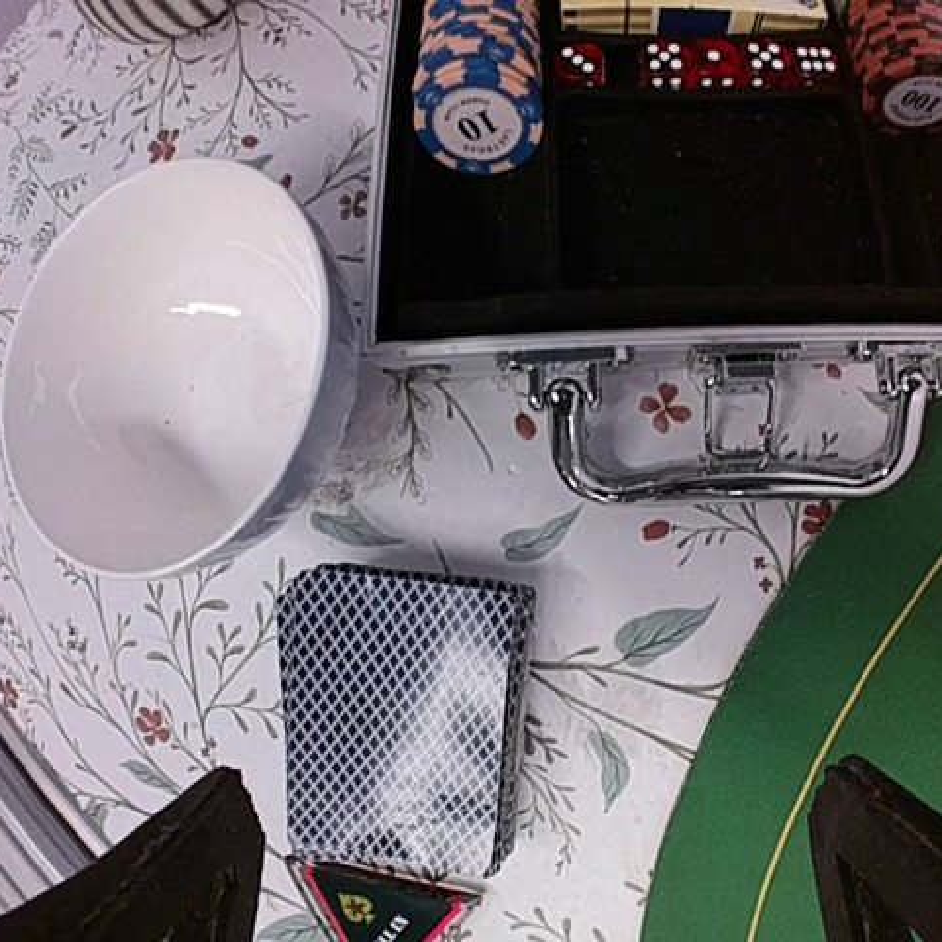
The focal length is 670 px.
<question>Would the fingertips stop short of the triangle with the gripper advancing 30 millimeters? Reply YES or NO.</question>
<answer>YES</answer>
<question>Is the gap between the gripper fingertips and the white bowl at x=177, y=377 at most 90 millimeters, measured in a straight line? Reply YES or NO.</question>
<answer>NO</answer>
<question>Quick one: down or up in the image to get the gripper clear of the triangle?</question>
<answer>up</answer>
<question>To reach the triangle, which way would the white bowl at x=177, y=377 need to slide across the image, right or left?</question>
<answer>right</answer>
